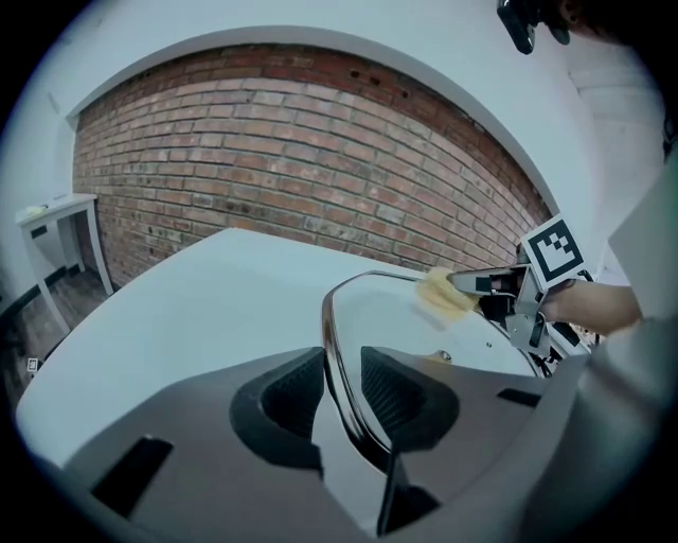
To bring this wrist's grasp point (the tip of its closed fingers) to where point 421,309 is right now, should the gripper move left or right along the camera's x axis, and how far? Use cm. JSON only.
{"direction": "right", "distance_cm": 15.9}

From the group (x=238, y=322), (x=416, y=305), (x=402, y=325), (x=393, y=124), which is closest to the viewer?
(x=238, y=322)

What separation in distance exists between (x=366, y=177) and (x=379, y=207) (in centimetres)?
11.8

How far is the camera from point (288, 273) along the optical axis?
295mm

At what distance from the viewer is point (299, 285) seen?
0.267m

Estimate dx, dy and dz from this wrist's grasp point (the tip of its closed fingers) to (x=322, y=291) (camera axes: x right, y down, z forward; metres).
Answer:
(-0.039, -0.017, 0.164)

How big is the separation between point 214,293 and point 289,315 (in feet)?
0.362

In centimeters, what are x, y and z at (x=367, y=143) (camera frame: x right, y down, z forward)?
(9.0, -43.2, 45.9)

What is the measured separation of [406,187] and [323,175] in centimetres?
30.4

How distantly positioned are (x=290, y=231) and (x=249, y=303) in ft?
1.388

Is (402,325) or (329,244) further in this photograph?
(329,244)

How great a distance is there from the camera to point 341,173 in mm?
498

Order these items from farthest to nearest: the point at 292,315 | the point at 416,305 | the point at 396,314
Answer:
the point at 416,305, the point at 396,314, the point at 292,315

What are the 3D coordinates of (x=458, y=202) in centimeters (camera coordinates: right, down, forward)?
(50.3, -29.1, 56.5)

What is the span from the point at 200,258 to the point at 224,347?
20.7 centimetres

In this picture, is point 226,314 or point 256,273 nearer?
point 226,314

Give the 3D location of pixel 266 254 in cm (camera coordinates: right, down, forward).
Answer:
(-16.6, -3.6, 33.8)

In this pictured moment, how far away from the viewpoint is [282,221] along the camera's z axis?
0.547m

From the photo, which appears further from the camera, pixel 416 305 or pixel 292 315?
pixel 416 305

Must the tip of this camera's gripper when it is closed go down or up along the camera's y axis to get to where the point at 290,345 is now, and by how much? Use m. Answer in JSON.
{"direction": "down", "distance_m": 0.028}

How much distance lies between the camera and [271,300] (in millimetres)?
213

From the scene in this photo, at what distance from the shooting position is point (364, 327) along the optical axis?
0.220 meters

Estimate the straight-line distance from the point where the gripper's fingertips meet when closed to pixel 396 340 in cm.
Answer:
12.2

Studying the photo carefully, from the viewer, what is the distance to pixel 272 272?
0.280m

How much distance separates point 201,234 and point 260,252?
0.448 meters

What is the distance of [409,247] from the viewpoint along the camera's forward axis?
0.637 meters

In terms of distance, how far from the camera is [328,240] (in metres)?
0.594
